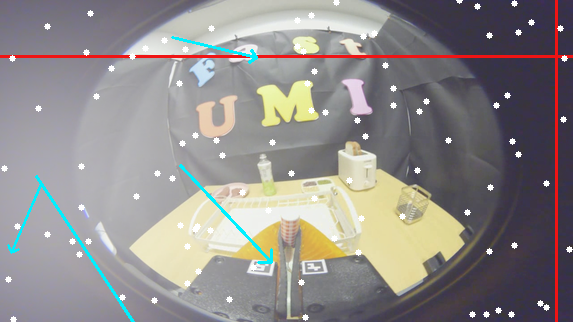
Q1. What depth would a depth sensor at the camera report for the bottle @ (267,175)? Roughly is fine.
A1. Approximately 0.64 meters

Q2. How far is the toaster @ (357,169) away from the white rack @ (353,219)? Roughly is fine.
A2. Approximately 0.35 meters

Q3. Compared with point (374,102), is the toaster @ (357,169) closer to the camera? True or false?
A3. True

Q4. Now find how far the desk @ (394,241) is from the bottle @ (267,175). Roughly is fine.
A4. Approximately 0.57 meters

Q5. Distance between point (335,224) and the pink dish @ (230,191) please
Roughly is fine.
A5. Approximately 0.56 meters

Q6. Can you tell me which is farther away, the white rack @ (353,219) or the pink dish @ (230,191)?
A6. The pink dish

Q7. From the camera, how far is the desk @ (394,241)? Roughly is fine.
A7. Approximately 0.24 meters

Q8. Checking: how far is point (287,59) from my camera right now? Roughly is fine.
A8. Approximately 0.69 meters

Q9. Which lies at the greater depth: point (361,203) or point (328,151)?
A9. Point (328,151)

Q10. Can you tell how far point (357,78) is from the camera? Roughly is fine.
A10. Approximately 0.72 meters

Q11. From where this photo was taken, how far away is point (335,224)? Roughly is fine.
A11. Approximately 0.38 meters

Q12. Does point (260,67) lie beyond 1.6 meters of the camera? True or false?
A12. False

